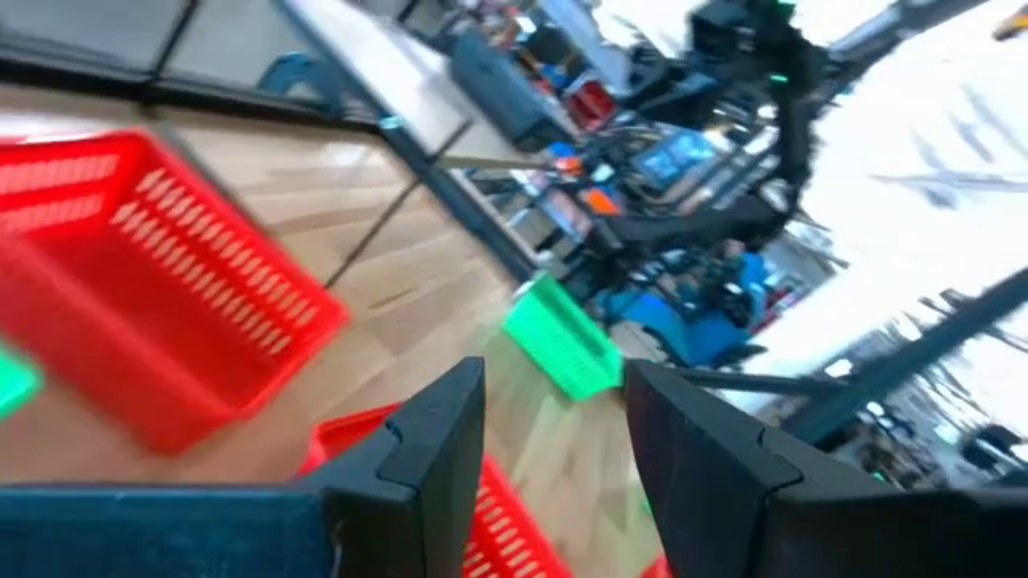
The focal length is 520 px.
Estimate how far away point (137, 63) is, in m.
0.39
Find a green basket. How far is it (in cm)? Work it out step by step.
Location: (548, 323)
Endpoints: (521, 296), (609, 387)
Span in the image = √((609 − 521)² + (387 − 296)²) = 127 px
Actual span ≈ 14.7 cm
Depth = focal length × actual span / span in the image = 520 × 14.7 / 127 = 60.2 cm
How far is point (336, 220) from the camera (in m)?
0.50
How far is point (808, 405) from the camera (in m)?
0.73
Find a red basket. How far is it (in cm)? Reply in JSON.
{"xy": [163, 310], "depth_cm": 28.2}
